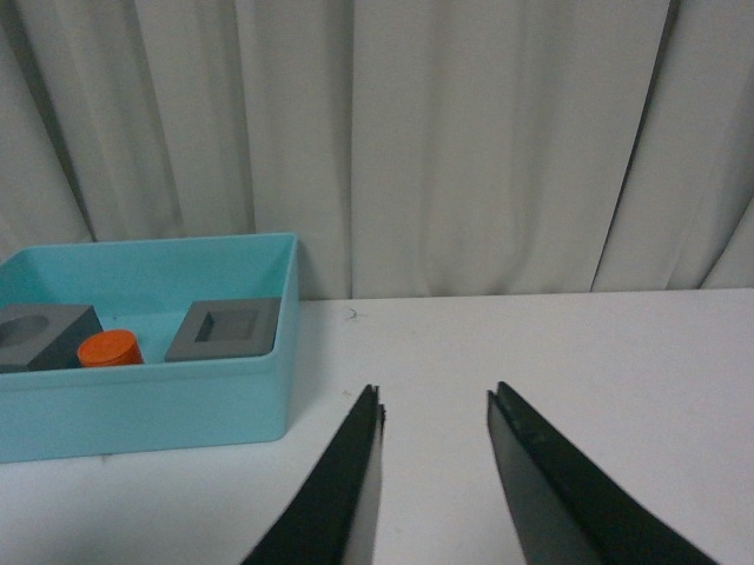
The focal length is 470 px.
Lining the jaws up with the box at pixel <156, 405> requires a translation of 18.7 cm left and 20.0 cm down.
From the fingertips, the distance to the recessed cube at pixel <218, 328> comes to 38.3 cm.
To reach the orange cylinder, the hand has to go left.
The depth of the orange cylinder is 40.7 cm.
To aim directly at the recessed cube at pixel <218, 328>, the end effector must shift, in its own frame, down.
